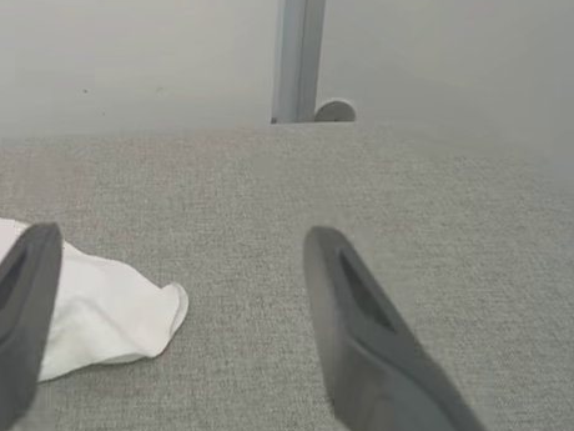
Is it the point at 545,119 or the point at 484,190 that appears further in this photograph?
the point at 545,119

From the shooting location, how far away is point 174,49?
49.9cm

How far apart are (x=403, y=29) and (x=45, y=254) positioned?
54.1 centimetres

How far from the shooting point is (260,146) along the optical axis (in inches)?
14.15

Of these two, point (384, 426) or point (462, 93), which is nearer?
point (384, 426)

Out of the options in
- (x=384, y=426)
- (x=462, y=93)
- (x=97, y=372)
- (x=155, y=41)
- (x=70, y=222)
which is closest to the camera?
(x=384, y=426)

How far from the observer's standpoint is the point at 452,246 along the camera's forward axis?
0.31 meters

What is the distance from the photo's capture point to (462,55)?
0.62m

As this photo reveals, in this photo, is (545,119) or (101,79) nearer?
(101,79)

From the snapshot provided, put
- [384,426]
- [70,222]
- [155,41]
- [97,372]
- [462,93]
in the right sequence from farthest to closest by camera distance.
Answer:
[462,93], [155,41], [70,222], [97,372], [384,426]

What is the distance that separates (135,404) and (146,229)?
9.3 cm

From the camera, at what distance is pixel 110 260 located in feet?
0.88

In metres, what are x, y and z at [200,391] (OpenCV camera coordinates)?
(-0.031, 0.062, 0.223)

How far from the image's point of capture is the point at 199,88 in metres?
0.53

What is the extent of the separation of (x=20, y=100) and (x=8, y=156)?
183 mm

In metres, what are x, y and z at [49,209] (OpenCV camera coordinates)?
(-0.117, -0.002, 0.290)

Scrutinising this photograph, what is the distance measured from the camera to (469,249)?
1.017ft

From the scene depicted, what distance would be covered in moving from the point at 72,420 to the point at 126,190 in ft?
0.43

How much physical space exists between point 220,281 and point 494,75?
1.562ft

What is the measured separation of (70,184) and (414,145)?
20.3 cm

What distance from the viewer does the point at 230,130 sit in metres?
0.37

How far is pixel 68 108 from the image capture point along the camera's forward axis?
0.50 meters

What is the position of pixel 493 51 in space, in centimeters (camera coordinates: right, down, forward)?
(19.8, -16.0, 62.8)
